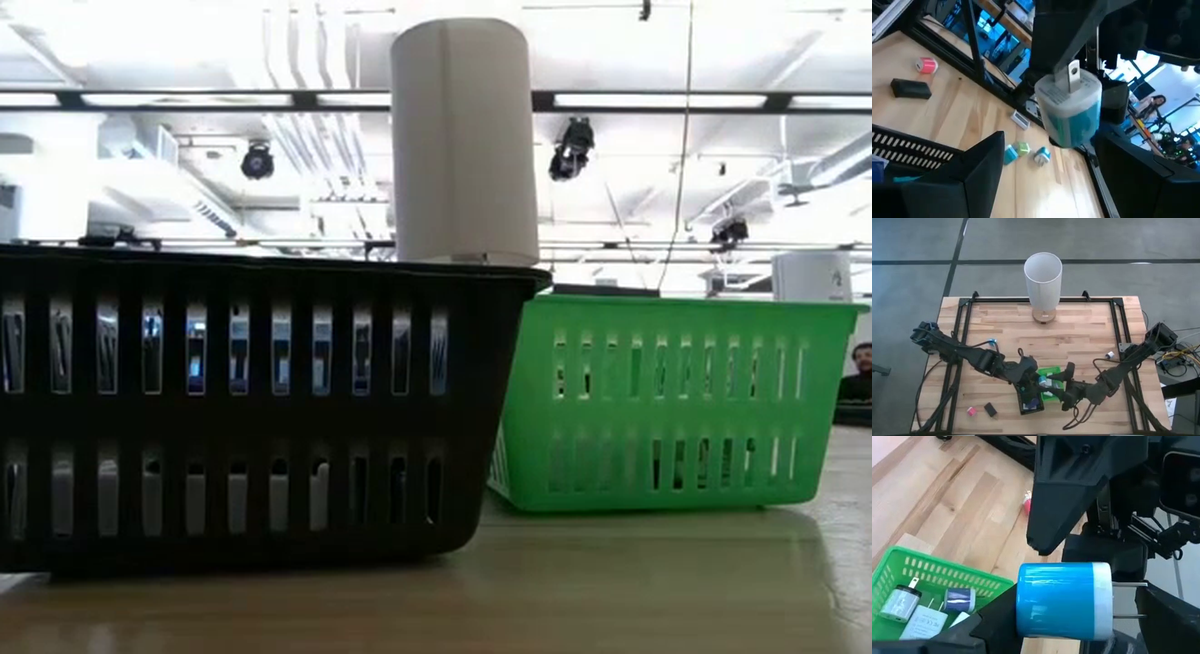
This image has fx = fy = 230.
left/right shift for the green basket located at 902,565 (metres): 0.201 left
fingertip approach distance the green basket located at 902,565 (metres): 0.156
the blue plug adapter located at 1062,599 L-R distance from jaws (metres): 0.009 left
